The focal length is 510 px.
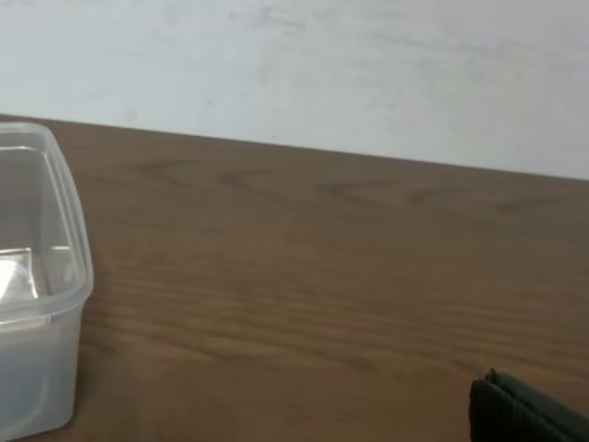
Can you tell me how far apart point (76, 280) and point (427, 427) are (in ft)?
0.72

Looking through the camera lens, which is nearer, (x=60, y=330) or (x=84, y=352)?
(x=60, y=330)

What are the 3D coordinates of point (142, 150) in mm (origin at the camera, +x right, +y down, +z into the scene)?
(-163, -75, 533)

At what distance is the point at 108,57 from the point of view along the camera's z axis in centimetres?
53.4

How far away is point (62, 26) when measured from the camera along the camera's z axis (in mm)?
510

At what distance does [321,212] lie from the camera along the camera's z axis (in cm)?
50.4

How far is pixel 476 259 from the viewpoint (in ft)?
1.61

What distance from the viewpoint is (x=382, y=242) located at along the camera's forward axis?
0.48 metres

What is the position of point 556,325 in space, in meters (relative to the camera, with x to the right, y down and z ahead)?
(0.202, 0.082, 0.429)

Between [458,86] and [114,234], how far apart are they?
42.9 cm

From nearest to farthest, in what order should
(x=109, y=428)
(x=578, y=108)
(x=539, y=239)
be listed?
(x=109, y=428) < (x=539, y=239) < (x=578, y=108)

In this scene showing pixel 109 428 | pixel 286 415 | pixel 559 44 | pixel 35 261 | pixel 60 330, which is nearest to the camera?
pixel 60 330

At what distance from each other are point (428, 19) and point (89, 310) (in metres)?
0.46

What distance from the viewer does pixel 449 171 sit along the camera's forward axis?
2.138 feet

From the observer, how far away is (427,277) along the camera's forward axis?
0.45m

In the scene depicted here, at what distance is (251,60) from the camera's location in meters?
0.56

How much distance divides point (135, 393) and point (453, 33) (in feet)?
1.64

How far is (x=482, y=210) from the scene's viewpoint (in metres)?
0.58

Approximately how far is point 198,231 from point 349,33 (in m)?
0.29

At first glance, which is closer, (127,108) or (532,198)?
(127,108)

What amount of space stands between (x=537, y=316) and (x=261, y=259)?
0.22 meters

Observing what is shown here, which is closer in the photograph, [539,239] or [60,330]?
[60,330]

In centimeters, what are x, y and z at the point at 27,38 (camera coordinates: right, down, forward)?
(-28.4, -19.5, 51.0)
